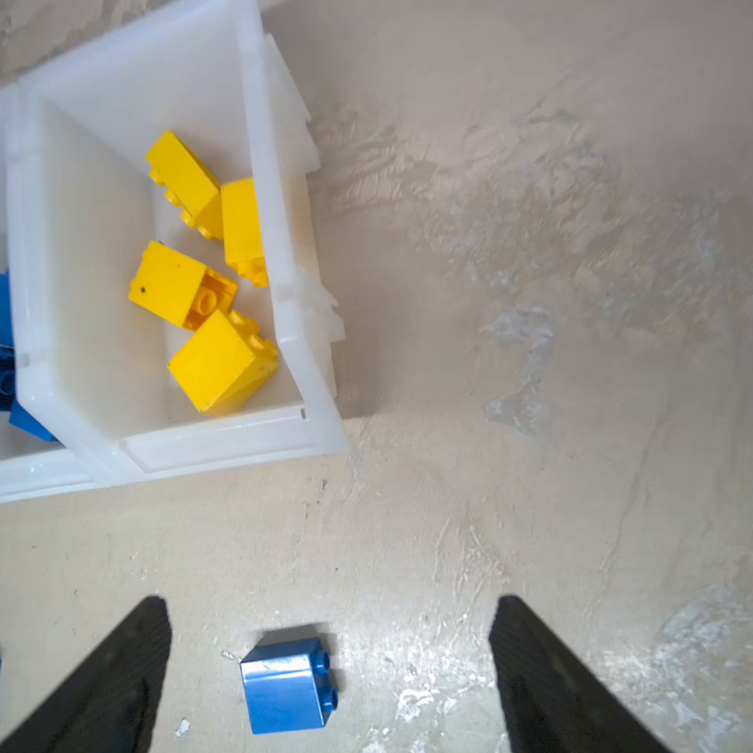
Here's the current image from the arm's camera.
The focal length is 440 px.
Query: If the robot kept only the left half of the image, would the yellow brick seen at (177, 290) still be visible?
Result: yes
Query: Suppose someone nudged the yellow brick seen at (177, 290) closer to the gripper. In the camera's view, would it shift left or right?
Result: right
